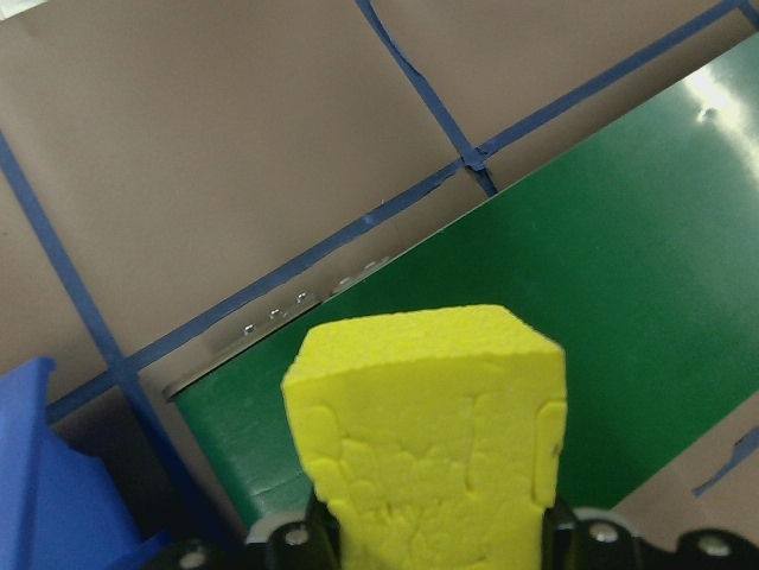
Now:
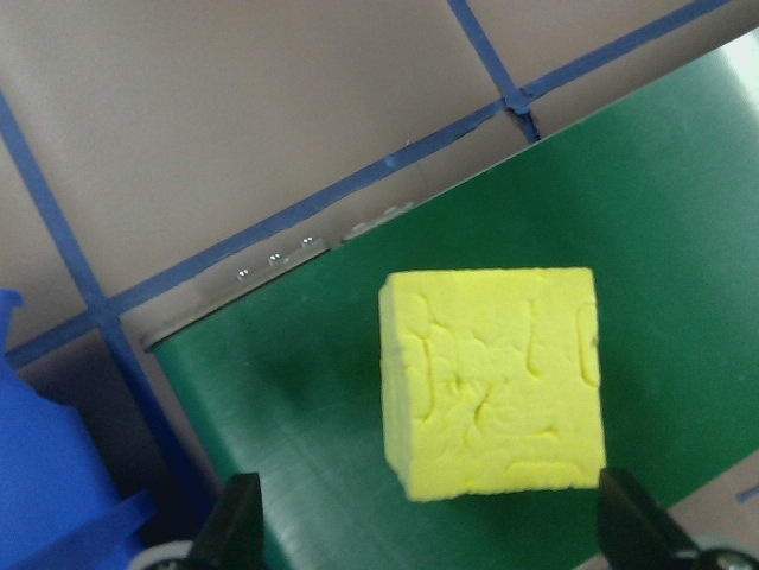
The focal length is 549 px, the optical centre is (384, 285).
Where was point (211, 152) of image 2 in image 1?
[212, 223]
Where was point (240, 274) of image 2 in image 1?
[245, 329]
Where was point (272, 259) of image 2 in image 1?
[272, 314]
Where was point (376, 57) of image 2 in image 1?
[350, 131]
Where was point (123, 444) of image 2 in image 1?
[146, 488]
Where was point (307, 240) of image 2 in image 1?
[301, 295]
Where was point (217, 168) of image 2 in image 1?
[218, 236]
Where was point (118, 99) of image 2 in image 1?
[128, 183]
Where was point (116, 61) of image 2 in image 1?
[126, 150]
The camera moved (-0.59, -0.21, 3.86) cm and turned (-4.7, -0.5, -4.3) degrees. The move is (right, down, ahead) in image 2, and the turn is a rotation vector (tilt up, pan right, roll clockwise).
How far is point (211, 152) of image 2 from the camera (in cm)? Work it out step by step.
In image 1: (212, 223)
Lens distortion: small
Without the rotation = (212, 223) rotated by (4.7, 0.5, 4.3) degrees = (222, 164)
Shift in y = 164 - 152 = 12 px
Pixels from centre = 164 - 285 = -121 px
Depth = (focal length × move down - pixels from centre × move ahead) / shift = (549 × (-0.21) - (-121) × 3.86) / 12 = (-115.29 - (-467.06)) / 12 = 351.77 / 12 = 29.3 cm
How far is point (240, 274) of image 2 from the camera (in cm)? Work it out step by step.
In image 1: (245, 329)
Lens distortion: small
Without the rotation = (245, 329) rotated by (4.7, 0.5, 4.3) degrees = (249, 274)
Shift in x = 249 - 240 = 9 px, too small to triangulate
Estimated depth ≈ 28.2 cm
